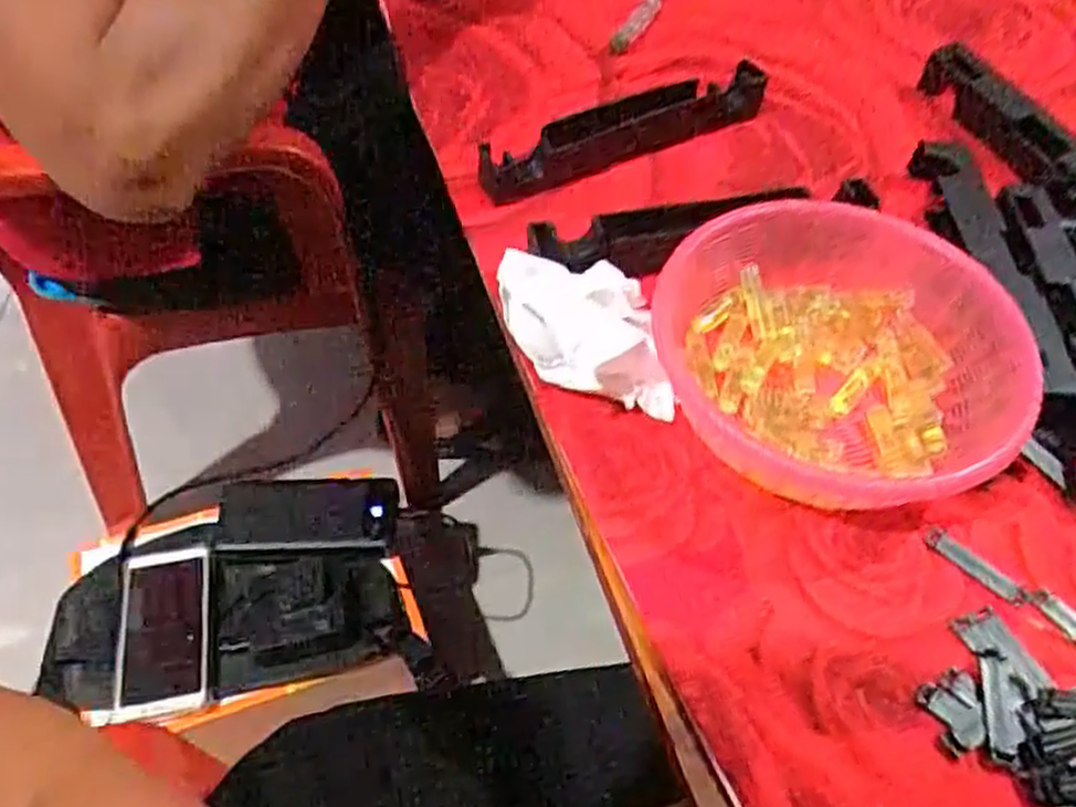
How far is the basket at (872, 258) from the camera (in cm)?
40.4
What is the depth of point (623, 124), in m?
0.51
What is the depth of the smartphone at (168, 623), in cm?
70.5
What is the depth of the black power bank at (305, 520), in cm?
75.7
